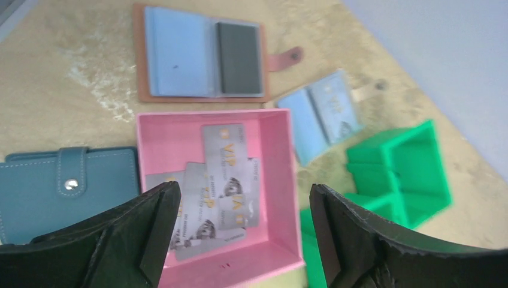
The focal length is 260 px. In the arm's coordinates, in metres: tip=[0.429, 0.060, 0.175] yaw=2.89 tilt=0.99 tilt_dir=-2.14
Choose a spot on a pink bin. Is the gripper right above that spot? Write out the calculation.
Pink bin: at (265, 255)
Where the gripper would land: (188, 176)
Offset right in the picture ~ 0.084 m
Offset up in the picture ~ -0.089 m
Picture right, in the arm's axes = (cos(yaw), sin(yaw)) = (cos(2.89), sin(2.89)) = (-0.969, 0.249)
Picture up, in the arm's axes = (-sin(yaw), cos(yaw)) = (-0.249, -0.969)
Move = offset right * picture right + offset up * picture up = 0.084 * (-0.969, 0.249) + (-0.089) * (-0.249, -0.969) = (-0.059, 0.107) m
New position = tip + move = (0.429, 0.060) + (-0.059, 0.107) = (0.370, 0.167) m
Distance to move = sqrt((-0.059)**2 + 0.107**2) = 0.122 m
Lined up (within 0.02 m)? 0.122 >= 0.02, so no
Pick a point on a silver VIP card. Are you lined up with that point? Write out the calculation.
Silver VIP card: at (224, 141)
Where the gripper would land: (188, 176)
Offset right in the picture ~ 0.043 m
Offset up in the picture ~ 0.042 m
Picture right, in the arm's axes = (cos(yaw), sin(yaw)) = (cos(2.89), sin(2.89)) = (-0.969, 0.249)
Picture up, in the arm's axes = (-sin(yaw), cos(yaw)) = (-0.249, -0.969)
Move = offset right * picture right + offset up * picture up = 0.043 * (-0.969, 0.249) + 0.042 * (-0.249, -0.969) = (-0.052, -0.030) m
New position = tip + move = (0.429, 0.060) + (-0.052, -0.030) = (0.377, 0.030) m
Distance to move = sqrt((-0.052)**2 + (-0.030)**2) = 0.060 m
Lined up (within 0.02 m)? 0.060 >= 0.02, so no
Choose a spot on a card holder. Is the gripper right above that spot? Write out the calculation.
Card holder: at (325, 121)
Where the gripper would land: (188, 176)
Offset right in the picture ~ 0.191 m
Offset up in the picture ~ 0.077 m
Picture right, in the arm's axes = (cos(yaw), sin(yaw)) = (cos(2.89), sin(2.89)) = (-0.969, 0.249)
Picture up, in the arm's axes = (-sin(yaw), cos(yaw)) = (-0.249, -0.969)
Move = offset right * picture right + offset up * picture up = 0.191 * (-0.969, 0.249) + 0.077 * (-0.249, -0.969) = (-0.204, -0.027) m
New position = tip + move = (0.429, 0.060) + (-0.204, -0.027) = (0.225, 0.033) m
Distance to move = sqrt((-0.204)**2 + (-0.027)**2) = 0.206 m
Lined up (within 0.02 m)? 0.206 >= 0.02, so no
